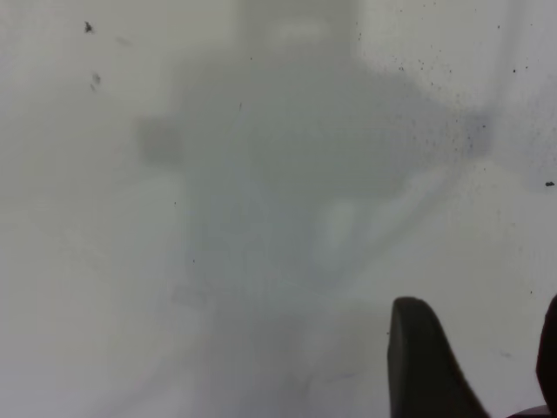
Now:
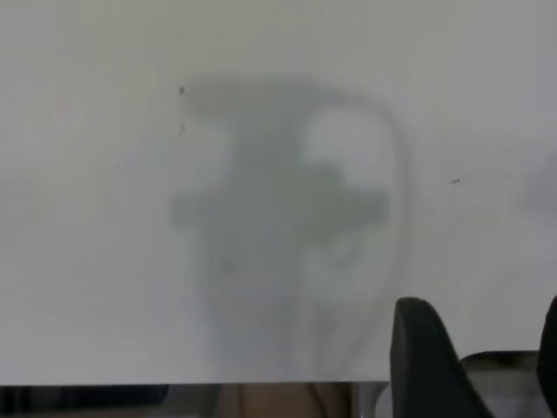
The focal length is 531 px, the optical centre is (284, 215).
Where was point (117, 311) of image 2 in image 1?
[30, 348]
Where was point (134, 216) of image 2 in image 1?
[37, 222]
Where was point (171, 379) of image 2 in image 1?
out of view
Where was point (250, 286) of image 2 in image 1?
[222, 320]
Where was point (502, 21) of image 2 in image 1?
out of view
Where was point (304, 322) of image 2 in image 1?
[300, 365]
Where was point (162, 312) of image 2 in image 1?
[95, 350]
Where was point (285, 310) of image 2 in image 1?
[273, 350]
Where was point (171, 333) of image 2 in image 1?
[111, 375]
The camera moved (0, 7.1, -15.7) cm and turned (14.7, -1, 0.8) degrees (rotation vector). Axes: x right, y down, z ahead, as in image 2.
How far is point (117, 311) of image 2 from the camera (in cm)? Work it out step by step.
Same point in image 1: (30, 348)
Lens distortion: small
Without the rotation = (30, 348) rotated by (-14.7, 1, -0.8) degrees = (18, 509)
Parallax in y = 509 − 311 = 198 px
Pixels from centre = 509 − 215 = 294 px
Depth = (focal length × move down − pixels from centre × move ahead) / parallax = (531 × 7.1 − 294 × (-15.7)) / 198 = (3770.1 − (-4615.8)) / 198 = 8385.9 / 198 = 42.4 cm
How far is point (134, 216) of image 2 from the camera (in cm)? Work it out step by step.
Same point in image 1: (37, 222)
Lens distortion: small
Without the rotation = (37, 222) rotated by (-14.7, 1, -0.8) degrees = (40, 365)
Parallax in y = 365 − 216 = 149 px
Pixels from centre = 365 − 215 = 150 px
Depth = (focal length × move down − pixels from centre × move ahead) / parallax = (531 × 7.1 − 150 × (-15.7)) / 149 = (3770.1 − (-2355)) / 149 = 6125.1 / 149 = 41.1 cm
